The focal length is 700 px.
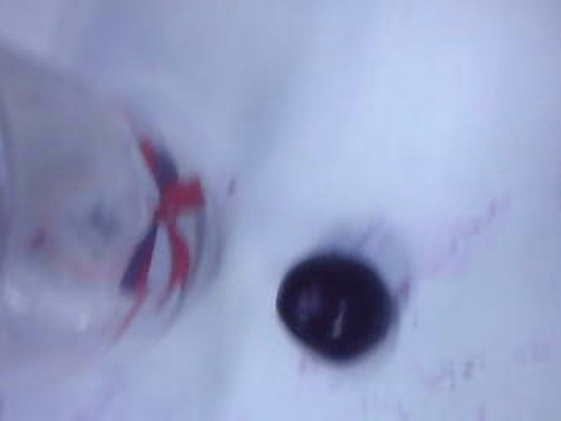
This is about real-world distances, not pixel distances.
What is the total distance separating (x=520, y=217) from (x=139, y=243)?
9.6 centimetres

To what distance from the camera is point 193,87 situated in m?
0.21

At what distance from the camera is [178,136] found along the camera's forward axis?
20.9 centimetres

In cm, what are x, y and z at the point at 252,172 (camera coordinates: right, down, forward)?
(-0.8, -1.1, 20.2)

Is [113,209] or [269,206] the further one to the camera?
[269,206]

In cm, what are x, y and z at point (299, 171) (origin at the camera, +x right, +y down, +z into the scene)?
(0.5, -1.1, 19.8)

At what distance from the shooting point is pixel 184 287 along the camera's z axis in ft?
0.61

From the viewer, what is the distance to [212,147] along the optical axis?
0.21m

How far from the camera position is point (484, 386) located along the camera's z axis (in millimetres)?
178

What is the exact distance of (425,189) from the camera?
0.19 meters

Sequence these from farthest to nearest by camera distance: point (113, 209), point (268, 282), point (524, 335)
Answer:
point (268, 282) > point (524, 335) > point (113, 209)

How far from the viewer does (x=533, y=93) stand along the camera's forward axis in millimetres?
181

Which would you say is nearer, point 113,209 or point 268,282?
point 113,209

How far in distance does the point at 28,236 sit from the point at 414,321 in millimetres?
103

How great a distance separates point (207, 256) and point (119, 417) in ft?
0.18

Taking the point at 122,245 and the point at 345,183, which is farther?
the point at 345,183

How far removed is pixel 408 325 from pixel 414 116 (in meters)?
0.06

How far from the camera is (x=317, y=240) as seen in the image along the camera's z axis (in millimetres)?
195

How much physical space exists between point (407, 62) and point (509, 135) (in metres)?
0.03

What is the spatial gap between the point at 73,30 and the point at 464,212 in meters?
0.13

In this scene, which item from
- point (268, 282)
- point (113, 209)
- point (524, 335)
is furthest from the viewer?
point (268, 282)

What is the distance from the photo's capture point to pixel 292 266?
0.20 m

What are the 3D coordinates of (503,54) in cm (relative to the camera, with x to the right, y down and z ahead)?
(5.9, -4.1, 18.5)
